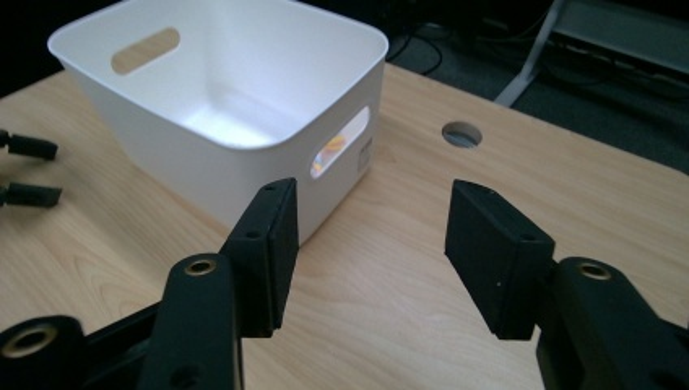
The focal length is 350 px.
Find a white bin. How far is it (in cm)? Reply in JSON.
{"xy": [242, 111], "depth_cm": 45.6}
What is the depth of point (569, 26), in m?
1.40
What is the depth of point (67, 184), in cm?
39.0
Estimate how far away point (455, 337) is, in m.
0.29
